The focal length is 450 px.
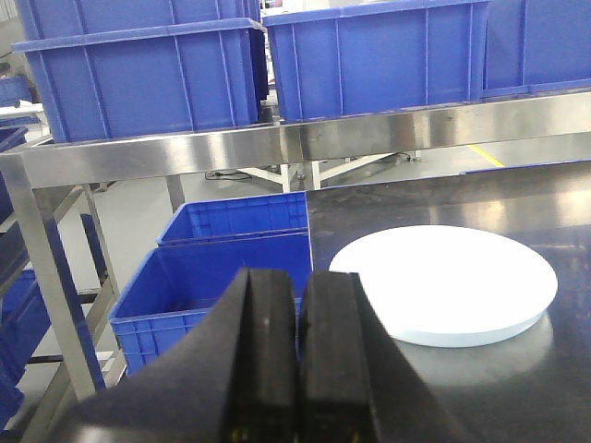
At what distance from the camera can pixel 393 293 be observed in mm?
399

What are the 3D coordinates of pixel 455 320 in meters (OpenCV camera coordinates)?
(0.133, 0.091, 0.349)

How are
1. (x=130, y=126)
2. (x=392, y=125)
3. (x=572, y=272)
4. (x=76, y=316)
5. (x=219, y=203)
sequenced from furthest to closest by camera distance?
1. (x=219, y=203)
2. (x=76, y=316)
3. (x=130, y=126)
4. (x=392, y=125)
5. (x=572, y=272)

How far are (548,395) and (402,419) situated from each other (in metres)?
0.268

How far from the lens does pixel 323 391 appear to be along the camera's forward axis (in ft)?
0.241

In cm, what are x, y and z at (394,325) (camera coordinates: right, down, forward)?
(8.5, 9.3, 34.4)

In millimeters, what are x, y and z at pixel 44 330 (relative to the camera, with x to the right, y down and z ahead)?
(-747, 404, 1443)

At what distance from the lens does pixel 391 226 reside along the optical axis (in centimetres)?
54.2

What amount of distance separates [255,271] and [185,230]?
4.640ft

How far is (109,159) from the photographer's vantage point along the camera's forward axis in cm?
68.9

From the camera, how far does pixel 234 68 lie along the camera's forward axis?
2.272 ft

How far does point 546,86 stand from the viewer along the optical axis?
0.800m

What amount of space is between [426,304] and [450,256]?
3.70 inches

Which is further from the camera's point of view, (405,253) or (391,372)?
(405,253)

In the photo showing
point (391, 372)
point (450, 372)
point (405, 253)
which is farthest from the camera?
point (405, 253)

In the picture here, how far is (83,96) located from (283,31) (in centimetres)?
32.5

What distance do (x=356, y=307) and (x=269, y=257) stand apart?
3.770 feet

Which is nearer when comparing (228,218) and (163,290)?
(163,290)

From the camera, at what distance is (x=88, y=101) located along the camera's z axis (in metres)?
0.711

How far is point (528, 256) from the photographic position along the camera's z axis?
15.75 inches

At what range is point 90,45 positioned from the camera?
681 millimetres

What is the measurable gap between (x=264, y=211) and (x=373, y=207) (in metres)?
1.006

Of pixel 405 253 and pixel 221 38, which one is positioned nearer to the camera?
pixel 405 253
